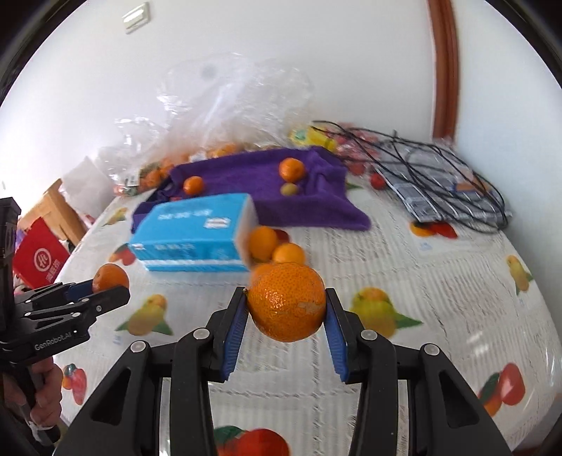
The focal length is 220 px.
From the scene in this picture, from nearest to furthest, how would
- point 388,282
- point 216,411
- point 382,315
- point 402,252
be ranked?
point 216,411 → point 382,315 → point 388,282 → point 402,252

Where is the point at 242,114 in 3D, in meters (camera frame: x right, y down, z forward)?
(-0.086, -0.252, 0.382)

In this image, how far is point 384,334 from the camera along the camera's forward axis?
0.165 meters

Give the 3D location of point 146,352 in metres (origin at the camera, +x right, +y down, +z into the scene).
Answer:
(-0.052, 0.043, 0.061)

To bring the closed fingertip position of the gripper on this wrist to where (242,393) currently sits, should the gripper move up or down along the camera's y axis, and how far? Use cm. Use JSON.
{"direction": "down", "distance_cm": 9.0}

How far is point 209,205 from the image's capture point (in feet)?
0.809

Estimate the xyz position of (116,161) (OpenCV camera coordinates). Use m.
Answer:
(-0.410, -0.189, 0.382)

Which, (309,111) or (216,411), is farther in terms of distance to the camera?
(309,111)

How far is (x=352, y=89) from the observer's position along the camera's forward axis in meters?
0.435

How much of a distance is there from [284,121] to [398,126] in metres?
0.339

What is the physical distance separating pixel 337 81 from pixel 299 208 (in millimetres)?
399

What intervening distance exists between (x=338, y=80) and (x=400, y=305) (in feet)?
1.700

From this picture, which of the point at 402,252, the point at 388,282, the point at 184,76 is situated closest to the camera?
the point at 388,282

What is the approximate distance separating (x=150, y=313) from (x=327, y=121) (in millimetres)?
551

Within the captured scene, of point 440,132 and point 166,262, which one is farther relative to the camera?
point 440,132

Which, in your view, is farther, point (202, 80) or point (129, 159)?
point (129, 159)

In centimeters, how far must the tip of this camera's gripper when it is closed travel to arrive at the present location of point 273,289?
2.9

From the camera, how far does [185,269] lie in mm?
250

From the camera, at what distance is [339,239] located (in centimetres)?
26.3

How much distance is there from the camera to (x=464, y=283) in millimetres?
181

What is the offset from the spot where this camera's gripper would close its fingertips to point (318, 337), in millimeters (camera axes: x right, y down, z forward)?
(28, 50, 46)

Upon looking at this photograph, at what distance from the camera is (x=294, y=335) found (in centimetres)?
10.1

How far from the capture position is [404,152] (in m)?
0.366

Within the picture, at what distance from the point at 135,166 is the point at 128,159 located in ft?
0.103

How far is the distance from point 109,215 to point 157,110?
32.8 centimetres

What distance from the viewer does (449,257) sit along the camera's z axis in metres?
0.211

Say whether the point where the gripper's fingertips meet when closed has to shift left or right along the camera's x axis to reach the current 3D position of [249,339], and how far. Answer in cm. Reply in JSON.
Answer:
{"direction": "left", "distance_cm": 3.4}
